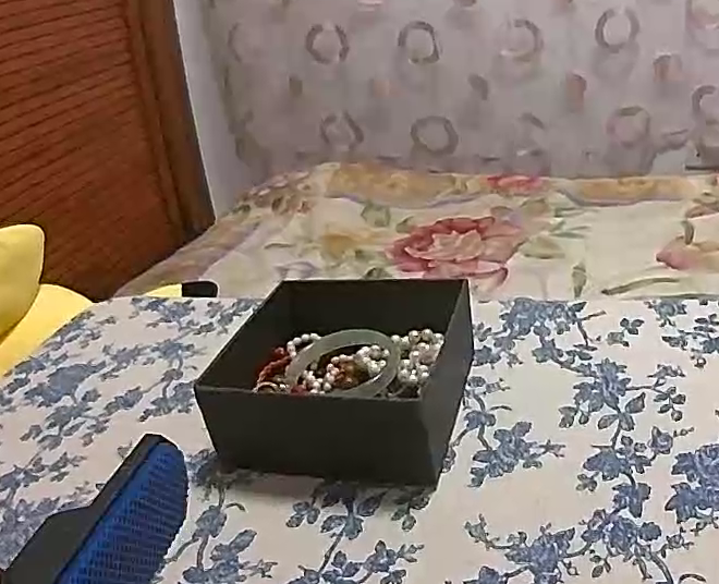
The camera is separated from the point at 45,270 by 113.6 cm.
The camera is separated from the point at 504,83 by 208.3 cm.
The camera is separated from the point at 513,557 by 28.4 cm.
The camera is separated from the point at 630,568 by 26.1 cm.
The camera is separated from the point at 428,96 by 218.2 cm.
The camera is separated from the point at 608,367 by 39.6 cm.
